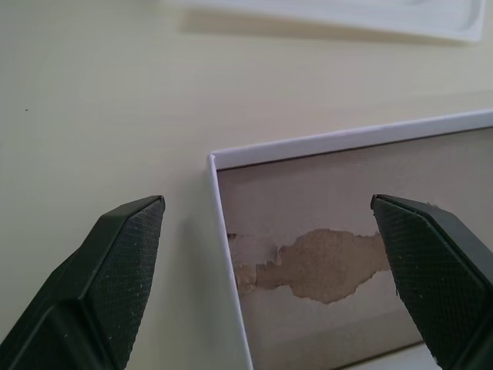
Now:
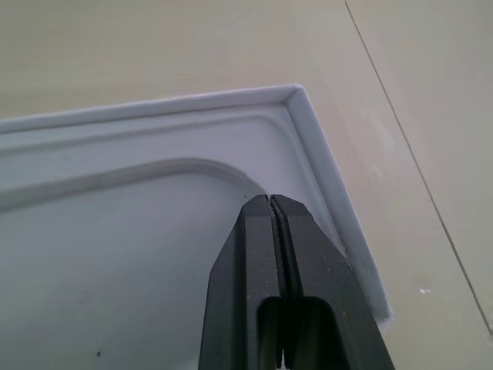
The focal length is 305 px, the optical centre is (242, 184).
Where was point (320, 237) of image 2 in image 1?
on the gripper
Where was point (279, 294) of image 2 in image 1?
on the gripper
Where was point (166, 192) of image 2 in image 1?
out of view
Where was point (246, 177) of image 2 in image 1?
out of view
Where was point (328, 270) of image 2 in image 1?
on the gripper
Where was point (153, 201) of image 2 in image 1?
out of view
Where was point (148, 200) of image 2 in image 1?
out of view
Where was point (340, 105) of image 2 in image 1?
out of view
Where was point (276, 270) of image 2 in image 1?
on the gripper
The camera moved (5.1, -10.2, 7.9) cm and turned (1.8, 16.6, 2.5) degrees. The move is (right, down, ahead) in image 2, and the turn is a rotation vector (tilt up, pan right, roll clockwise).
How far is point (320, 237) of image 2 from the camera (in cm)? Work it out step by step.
In image 1: it moves with the camera, so can't triangulate
Estimated depth ≈ 7.1 cm
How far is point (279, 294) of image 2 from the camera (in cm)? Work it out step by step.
In image 1: it moves with the camera, so can't triangulate
Estimated depth ≈ 5.8 cm
